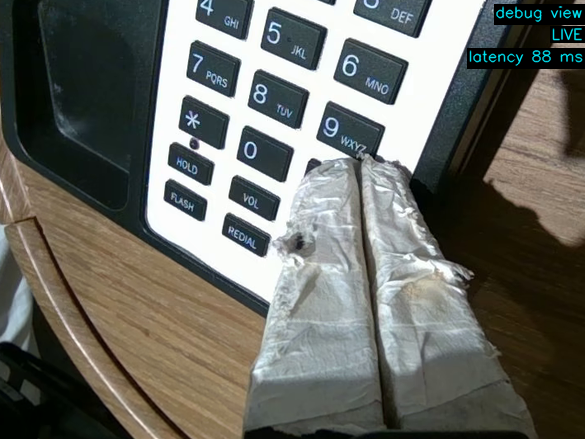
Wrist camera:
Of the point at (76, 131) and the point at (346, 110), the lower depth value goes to the point at (346, 110).
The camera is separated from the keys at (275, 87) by 12.9 cm.
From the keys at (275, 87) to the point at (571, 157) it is 7.6 cm.
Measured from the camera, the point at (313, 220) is 10.5 cm away.
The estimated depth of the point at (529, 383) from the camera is 14.8 cm.
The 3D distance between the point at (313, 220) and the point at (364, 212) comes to 1.2 cm.
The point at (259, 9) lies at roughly 12.5 cm from the camera.
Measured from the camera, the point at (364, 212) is 10.9 cm away.
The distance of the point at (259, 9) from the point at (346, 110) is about 3.1 cm.
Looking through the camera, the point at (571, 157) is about 13.2 cm away.
